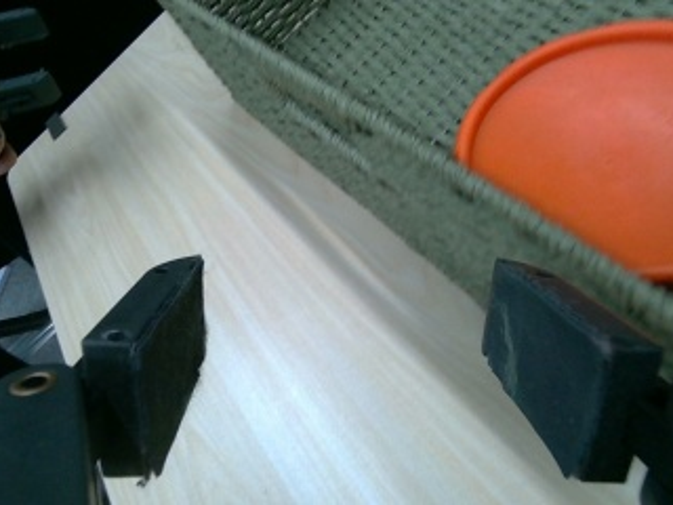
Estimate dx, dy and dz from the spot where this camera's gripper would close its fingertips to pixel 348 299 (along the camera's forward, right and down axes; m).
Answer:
(0.165, 0.007, 0.022)

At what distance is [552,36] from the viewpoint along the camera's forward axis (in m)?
0.297

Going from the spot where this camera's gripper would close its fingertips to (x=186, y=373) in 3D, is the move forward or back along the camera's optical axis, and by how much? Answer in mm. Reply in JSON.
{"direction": "back", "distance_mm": 27}

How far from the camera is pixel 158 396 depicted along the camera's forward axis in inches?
2.85

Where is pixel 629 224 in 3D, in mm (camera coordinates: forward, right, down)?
(221, 135, -13)

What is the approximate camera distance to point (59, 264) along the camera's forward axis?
0.407 m

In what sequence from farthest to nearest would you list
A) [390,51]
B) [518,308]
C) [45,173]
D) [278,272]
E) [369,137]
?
[45,173] → [390,51] → [278,272] → [369,137] → [518,308]

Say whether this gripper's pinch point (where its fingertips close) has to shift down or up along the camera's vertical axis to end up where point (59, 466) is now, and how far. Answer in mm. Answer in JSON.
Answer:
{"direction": "down", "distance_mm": 18}

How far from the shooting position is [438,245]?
0.222 metres

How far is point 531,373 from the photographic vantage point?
0.088 metres

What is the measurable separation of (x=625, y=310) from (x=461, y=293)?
13.3 cm

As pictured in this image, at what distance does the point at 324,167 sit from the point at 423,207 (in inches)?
4.70

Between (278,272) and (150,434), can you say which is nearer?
(150,434)

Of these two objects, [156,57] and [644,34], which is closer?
[644,34]

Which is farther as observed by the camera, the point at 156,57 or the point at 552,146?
the point at 156,57

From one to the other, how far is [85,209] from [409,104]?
12.60 inches

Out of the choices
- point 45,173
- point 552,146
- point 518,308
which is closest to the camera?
point 518,308

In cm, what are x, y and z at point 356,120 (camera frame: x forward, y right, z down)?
(17.6, 0.7, -5.0)

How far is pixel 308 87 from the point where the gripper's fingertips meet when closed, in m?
0.113

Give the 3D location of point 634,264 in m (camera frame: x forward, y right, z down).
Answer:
(0.213, 0.132, 0.005)

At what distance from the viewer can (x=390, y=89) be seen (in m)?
0.331

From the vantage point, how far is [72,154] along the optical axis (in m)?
0.482

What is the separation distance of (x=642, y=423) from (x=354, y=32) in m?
0.364

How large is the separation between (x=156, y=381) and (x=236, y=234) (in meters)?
0.270

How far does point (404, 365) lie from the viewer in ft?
0.814

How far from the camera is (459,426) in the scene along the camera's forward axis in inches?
8.89

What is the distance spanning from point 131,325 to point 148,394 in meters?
0.011
